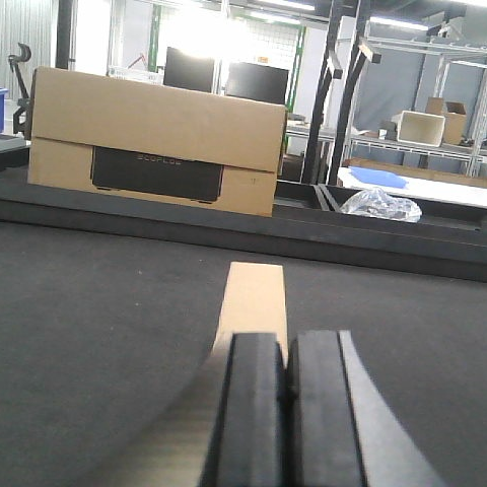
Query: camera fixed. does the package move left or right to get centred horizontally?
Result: Right.
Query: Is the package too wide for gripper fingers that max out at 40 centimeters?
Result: No.
